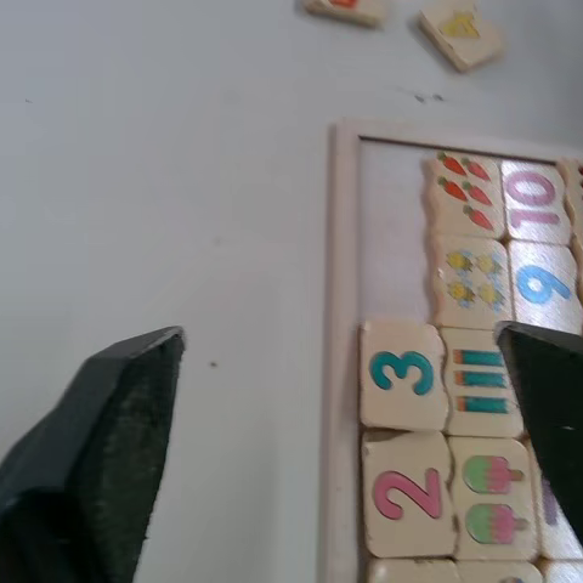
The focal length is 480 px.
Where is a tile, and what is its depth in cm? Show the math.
Pixel: (401, 352)
Edges: (403, 321), (403, 429)
Size in the image = 429 - 321 = 108 px
Actual size: about 3.6 cm
Distance = focal length * actual size / size in the image = 480 * 3.6 / 108 = 16.0 cm
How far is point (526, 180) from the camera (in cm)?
19.1
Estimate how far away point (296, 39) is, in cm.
20.3
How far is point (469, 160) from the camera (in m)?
0.190
